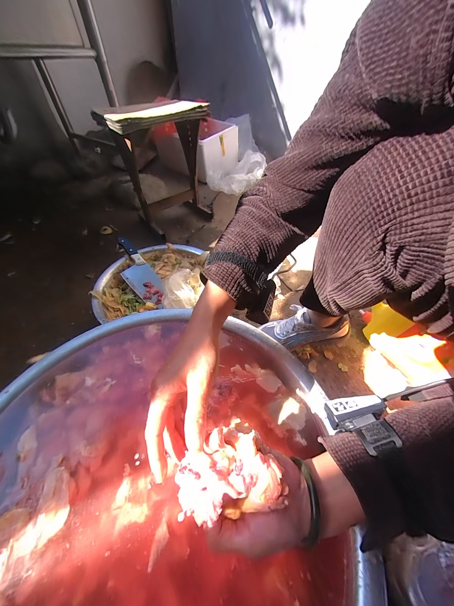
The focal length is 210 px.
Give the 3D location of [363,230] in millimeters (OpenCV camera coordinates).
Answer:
(131, -69, 204)

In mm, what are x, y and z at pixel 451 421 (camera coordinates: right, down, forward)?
(222, 117, 209)

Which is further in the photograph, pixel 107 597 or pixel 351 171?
pixel 107 597

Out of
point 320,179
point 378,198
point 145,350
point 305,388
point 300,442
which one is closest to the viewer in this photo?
point 378,198

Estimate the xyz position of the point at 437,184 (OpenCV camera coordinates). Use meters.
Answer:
(0.157, -0.089, 0.159)

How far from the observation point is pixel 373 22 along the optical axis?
0.155 metres

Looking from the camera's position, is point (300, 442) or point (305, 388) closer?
point (300, 442)

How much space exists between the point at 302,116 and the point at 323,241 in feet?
5.113

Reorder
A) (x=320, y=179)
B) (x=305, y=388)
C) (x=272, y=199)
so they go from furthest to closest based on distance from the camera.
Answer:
(x=305, y=388), (x=272, y=199), (x=320, y=179)

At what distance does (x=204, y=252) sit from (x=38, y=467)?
0.601m

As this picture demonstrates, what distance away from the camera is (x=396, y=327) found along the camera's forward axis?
0.517 meters

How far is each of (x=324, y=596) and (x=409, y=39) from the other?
1.611 ft

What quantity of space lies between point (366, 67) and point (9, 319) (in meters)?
0.905

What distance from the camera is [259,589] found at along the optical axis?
23.3cm

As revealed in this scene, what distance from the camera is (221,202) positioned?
1.172 meters

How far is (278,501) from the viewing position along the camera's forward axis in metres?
0.195

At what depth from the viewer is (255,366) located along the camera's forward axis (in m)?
0.407

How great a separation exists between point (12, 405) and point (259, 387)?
39.7 centimetres

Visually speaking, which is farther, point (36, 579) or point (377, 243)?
point (36, 579)

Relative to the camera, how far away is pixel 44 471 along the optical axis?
28.8cm

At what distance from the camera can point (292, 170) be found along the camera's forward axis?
0.243 meters

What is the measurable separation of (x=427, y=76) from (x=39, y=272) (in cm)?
107.3

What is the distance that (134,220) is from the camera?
3.609 ft
